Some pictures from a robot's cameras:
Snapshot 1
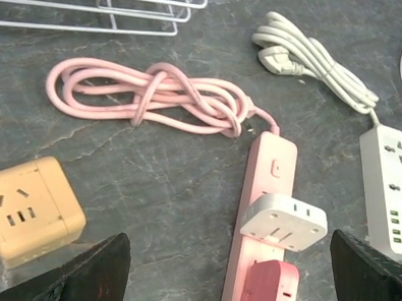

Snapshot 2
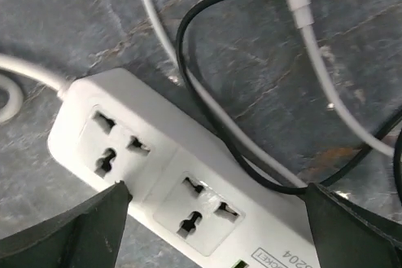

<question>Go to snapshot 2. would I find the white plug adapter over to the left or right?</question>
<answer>left</answer>
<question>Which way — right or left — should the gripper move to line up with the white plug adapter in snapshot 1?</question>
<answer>right</answer>
